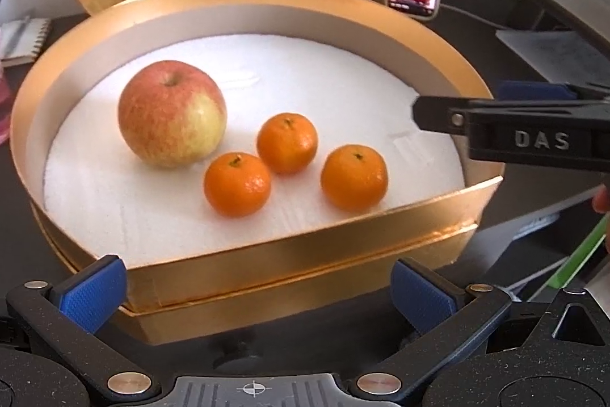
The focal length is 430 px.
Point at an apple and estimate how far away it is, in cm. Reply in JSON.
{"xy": [172, 112], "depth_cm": 27.8}
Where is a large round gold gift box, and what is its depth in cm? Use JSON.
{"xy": [188, 297], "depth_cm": 21.0}
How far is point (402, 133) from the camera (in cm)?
36.2
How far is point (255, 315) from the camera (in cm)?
24.0
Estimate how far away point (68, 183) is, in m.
0.306
